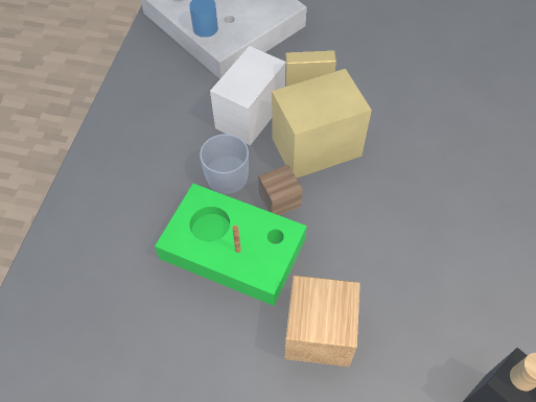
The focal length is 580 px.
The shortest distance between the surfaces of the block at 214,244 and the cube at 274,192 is 0.8 cm.
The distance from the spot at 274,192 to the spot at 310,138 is 6.0 cm.
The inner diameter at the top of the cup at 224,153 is 4.4 cm.
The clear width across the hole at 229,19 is 1.2 cm.
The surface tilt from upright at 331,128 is 1 degree.
